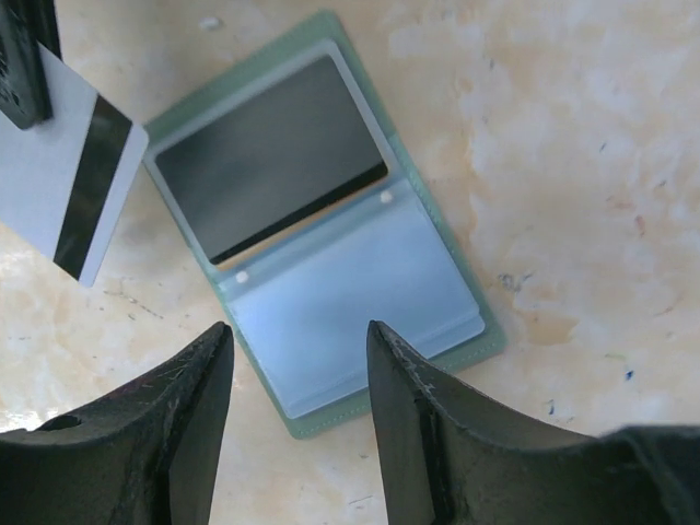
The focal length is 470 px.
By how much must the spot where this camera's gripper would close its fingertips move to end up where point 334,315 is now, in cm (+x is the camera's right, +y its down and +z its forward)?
(0.9, 0.1, 5.3)

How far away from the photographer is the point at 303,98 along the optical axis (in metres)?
0.190

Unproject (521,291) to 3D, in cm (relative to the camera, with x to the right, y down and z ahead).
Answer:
(7.2, 1.2, 20.5)

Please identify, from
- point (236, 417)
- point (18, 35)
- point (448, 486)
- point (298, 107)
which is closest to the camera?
point (448, 486)

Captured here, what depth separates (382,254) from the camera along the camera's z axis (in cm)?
19.7

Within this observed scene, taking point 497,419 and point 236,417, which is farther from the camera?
point 236,417

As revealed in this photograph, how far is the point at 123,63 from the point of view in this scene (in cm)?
20.8

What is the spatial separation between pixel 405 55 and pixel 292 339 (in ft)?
0.423

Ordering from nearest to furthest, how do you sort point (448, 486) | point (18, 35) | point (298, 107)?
1. point (448, 486)
2. point (18, 35)
3. point (298, 107)

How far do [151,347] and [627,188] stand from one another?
0.720ft

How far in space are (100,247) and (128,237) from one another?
6.4 cm

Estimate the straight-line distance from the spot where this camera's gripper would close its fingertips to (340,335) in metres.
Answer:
0.056

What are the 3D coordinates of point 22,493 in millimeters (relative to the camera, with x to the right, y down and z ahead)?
(-31, 22, 41)

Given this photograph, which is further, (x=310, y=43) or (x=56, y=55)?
(x=310, y=43)

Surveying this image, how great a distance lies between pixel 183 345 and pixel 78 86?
0.127 m

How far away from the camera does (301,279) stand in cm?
20.1

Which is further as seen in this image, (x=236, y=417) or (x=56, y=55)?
(x=236, y=417)

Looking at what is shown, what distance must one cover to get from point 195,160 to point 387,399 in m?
0.136

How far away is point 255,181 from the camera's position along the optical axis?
0.641 feet

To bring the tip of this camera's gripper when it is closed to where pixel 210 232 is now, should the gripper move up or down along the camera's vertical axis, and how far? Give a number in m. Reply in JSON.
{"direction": "up", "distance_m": 0.034}

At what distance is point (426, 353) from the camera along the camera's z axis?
0.200m

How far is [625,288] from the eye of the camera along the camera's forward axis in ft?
0.663

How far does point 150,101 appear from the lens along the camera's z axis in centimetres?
20.9

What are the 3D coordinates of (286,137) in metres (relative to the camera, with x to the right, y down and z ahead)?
(-0.026, -0.051, 0.193)

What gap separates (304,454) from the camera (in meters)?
0.219

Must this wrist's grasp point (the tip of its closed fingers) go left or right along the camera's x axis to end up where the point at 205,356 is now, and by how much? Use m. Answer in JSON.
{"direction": "left", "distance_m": 0.018}

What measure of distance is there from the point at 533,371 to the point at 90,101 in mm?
195
